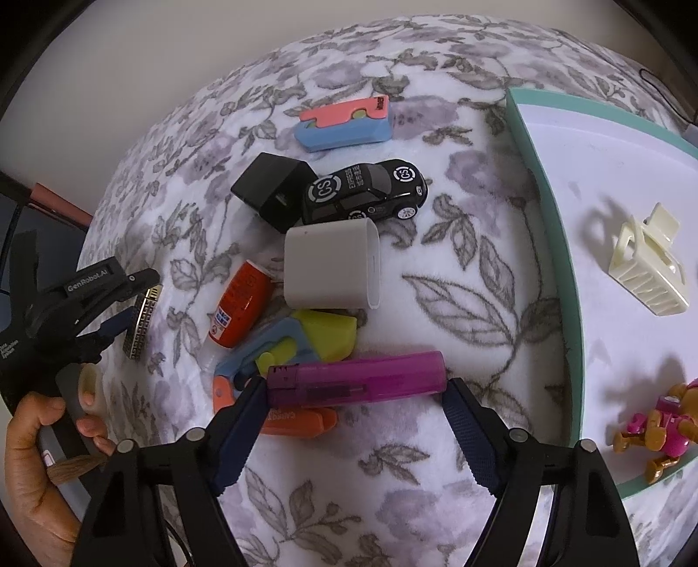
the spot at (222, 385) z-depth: 13.5 centimeters
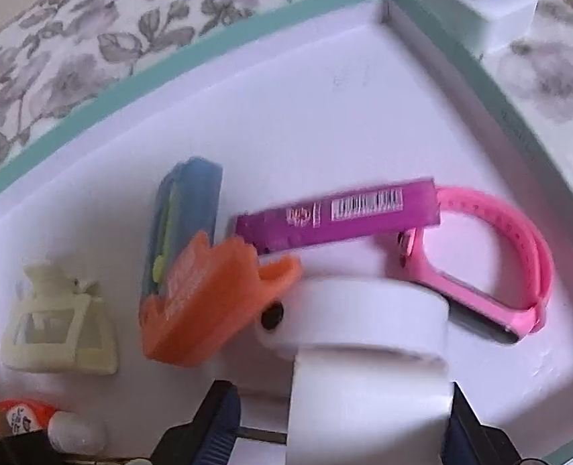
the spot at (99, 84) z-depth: 24.6 centimeters
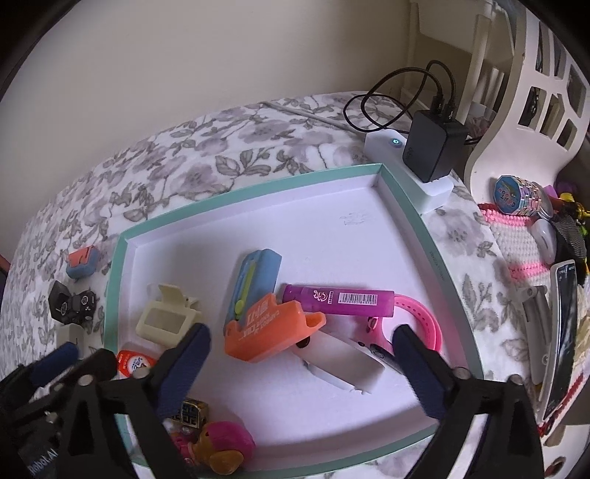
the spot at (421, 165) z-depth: 18.4 centimeters
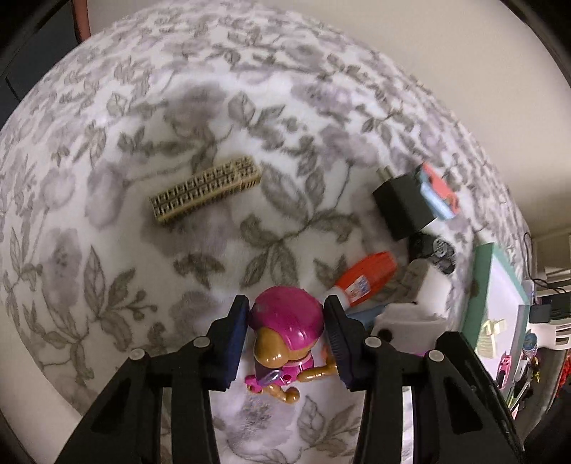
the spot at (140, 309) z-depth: 12.6 centimeters
